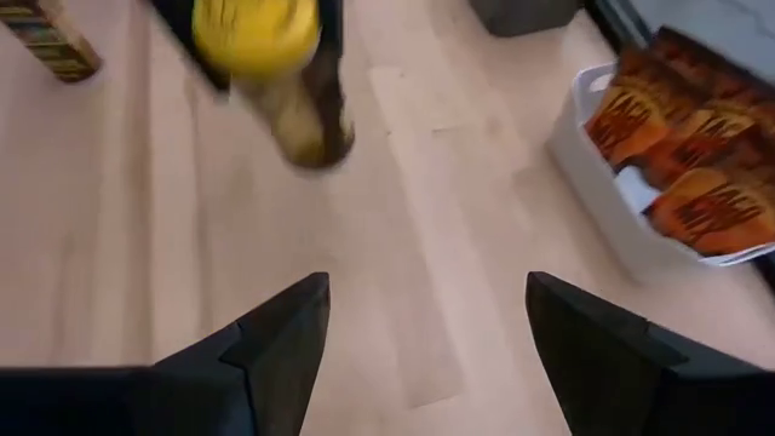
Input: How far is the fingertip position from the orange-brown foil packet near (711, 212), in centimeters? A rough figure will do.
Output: 32
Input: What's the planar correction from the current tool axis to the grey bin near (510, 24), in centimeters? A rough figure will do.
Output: right 13, then up 11
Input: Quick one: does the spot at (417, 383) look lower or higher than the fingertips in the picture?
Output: lower
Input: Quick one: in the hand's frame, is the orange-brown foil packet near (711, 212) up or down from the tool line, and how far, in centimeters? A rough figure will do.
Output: down 5
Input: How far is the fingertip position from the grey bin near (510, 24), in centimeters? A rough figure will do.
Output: 45
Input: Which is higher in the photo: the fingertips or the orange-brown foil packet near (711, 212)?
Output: the orange-brown foil packet near (711, 212)
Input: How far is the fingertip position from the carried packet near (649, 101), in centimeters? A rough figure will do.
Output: 31
